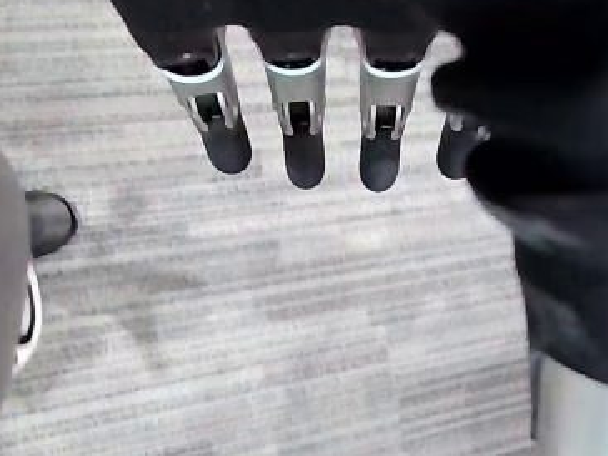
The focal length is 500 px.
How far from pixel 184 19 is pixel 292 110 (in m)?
0.065

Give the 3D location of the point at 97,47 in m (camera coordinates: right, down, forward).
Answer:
(-0.220, -0.191, 0.611)

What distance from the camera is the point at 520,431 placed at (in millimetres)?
609

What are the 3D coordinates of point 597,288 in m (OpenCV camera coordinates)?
(0.041, 0.008, 0.066)

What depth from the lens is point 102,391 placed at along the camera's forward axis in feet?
1.815

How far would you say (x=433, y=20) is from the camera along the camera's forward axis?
0.229 feet

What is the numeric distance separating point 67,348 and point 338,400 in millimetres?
304

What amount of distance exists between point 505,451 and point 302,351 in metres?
0.302

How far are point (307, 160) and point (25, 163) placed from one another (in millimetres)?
490

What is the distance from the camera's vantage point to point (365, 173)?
0.192 metres

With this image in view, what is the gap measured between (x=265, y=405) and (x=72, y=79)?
41.5cm

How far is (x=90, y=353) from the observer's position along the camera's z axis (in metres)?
0.558

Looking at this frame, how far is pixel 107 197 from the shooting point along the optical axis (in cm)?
58.6

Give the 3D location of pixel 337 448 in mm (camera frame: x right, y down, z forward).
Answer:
(40, 267, 577)

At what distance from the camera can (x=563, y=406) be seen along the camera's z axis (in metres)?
0.080

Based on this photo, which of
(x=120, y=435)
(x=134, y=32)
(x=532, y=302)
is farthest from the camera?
(x=120, y=435)

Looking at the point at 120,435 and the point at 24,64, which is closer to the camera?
the point at 120,435

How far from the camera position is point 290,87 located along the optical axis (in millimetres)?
152

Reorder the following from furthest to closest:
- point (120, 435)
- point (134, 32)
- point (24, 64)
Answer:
point (24, 64), point (120, 435), point (134, 32)

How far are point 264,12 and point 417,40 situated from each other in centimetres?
4.0

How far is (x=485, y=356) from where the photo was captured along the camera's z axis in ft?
2.033

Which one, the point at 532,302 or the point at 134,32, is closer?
the point at 532,302

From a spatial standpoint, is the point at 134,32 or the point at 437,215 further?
the point at 437,215
